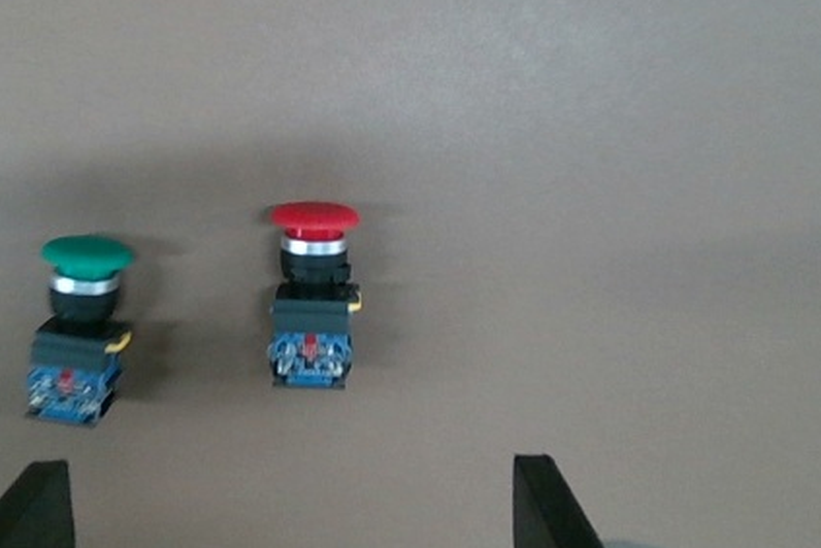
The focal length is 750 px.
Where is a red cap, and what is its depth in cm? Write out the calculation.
Position in the image: (313, 222)
Edge pixels: (272, 222), (358, 222)
Span in pixels = 358 - 272 = 86 px
Real span: about 3.7 cm
Depth = focal length * real span / span in pixels = 750 * 3.7 / 86 = 32.3 cm
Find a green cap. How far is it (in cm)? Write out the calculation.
Position in the image: (94, 257)
Edge pixels: (43, 258), (132, 258)
Span in pixels = 132 - 43 = 89 px
Real span: about 3.7 cm
Depth = focal length * real span / span in pixels = 750 * 3.7 / 89 = 31.2 cm
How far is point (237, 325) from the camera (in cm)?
35.5
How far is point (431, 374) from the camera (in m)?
0.357
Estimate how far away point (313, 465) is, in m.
0.362
